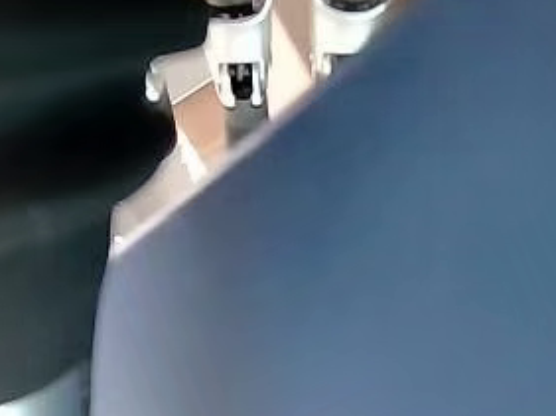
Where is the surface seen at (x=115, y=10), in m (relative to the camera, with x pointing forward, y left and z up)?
(0.067, 0.017, 0.020)

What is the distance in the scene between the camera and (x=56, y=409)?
0.10m

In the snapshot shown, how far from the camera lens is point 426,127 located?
0.14m

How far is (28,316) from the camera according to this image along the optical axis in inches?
4.07

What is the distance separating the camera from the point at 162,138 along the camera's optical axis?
0.08m

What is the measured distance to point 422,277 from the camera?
139 mm

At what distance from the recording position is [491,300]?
0.442 feet

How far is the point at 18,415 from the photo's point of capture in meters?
0.11

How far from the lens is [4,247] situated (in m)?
0.08

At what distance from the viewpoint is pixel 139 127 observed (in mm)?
79
